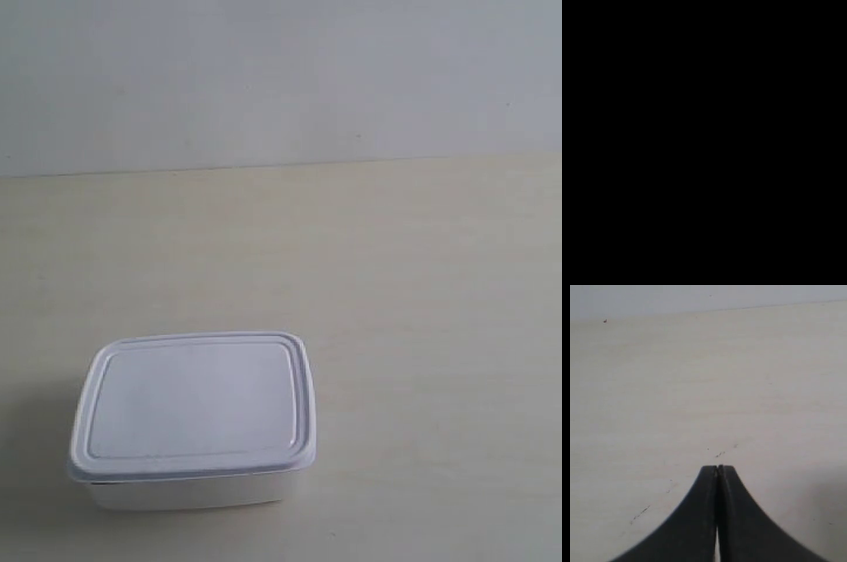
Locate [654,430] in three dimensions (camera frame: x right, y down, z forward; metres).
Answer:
(-0.077, 0.010, 0.412)

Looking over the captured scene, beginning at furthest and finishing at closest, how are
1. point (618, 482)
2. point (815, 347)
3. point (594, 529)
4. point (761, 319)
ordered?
point (761, 319) > point (815, 347) > point (618, 482) > point (594, 529)

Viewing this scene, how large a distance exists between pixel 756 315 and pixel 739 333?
7.0cm

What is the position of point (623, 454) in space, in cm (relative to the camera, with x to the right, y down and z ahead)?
(-11.4, 4.2, 39.2)

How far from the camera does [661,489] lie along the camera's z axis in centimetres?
35.5

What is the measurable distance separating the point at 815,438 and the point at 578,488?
311 millimetres

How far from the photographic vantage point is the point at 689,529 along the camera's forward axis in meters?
0.072

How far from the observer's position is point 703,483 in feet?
0.322

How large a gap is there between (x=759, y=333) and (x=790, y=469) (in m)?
0.287

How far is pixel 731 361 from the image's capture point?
19.20 inches

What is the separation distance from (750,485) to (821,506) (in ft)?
0.269

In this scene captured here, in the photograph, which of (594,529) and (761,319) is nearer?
(594,529)

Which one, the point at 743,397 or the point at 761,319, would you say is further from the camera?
the point at 761,319

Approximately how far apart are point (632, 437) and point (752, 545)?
1.188ft

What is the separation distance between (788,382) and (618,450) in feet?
0.897

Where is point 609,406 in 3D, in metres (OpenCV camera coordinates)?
(-0.154, -0.027, 0.450)

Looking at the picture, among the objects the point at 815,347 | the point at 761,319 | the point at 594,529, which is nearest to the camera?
the point at 594,529

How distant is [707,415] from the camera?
1.379 ft

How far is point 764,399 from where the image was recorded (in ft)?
1.406

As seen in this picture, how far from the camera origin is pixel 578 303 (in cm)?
57.5

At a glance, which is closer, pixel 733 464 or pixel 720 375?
pixel 733 464

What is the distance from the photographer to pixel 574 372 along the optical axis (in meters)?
0.508

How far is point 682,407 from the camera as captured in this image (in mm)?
434
